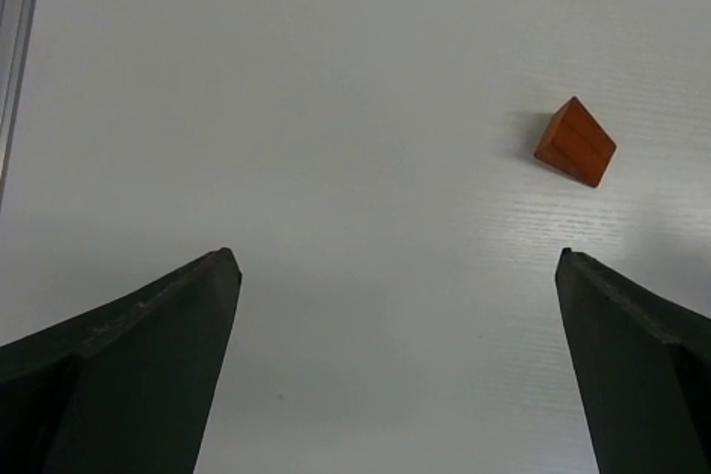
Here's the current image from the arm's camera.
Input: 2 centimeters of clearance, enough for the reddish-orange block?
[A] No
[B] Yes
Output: [A] No
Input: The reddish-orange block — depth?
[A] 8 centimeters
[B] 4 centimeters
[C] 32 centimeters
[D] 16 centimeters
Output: [C] 32 centimeters
